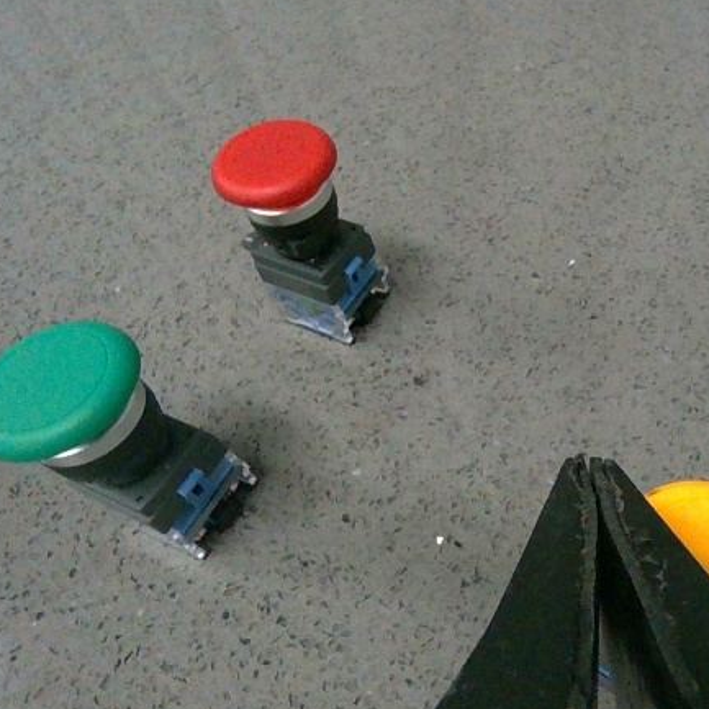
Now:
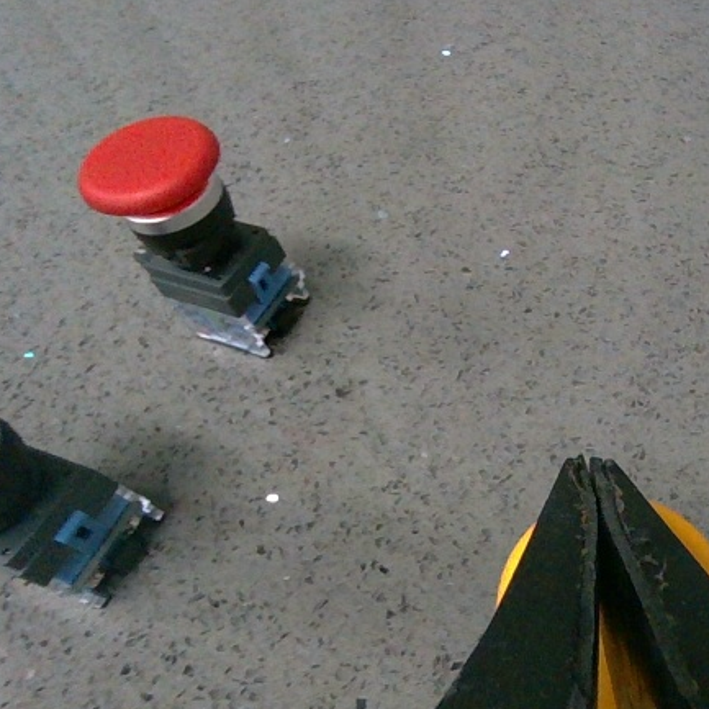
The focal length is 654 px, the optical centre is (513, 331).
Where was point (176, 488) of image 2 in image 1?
[266, 458]
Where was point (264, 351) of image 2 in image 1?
[348, 338]
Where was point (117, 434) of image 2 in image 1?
[211, 405]
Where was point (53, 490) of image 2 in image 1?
[178, 448]
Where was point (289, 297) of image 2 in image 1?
[373, 290]
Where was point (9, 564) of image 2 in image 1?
[142, 510]
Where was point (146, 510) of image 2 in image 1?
[245, 474]
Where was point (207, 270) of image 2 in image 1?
[311, 261]
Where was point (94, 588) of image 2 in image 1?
[197, 541]
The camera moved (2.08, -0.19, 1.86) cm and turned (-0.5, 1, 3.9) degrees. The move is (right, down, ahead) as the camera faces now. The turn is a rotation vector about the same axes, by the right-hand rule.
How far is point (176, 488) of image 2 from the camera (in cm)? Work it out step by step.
Same point in image 1: (266, 458)
Lens distortion: small
With the camera's turn undone = (266, 458) rotated by (0.5, -1, -3.9) degrees = (262, 470)
Parallax in x = 262 − 176 = 86 px
Pixels from centre = 262 − 513 = -251 px
Depth = (focal length × move right − pixels from centre × move ahead) / parallax = (654 × 2.08 − (-251) × 1.86) / 86 = (1360.32 − (-466.86)) / 86 = 1827.18 / 86 = 21.2 cm
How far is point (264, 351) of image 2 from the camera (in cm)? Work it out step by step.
Same point in image 1: (348, 338)
Lens distortion: small
With the camera's turn undone = (348, 338) rotated by (0.5, -1, -3.9) degrees = (337, 344)
Parallax in x = 337 − 264 = 73 px
Pixels from centre = 337 − 513 = -176 px
Depth = (focal length × move right − pixels from centre × move ahead) / parallax = (654 × 2.08 − (-176) × 1.86) / 73 = (1360.32 − (-327.36)) / 73 = 1687.68 / 73 = 23.1 cm
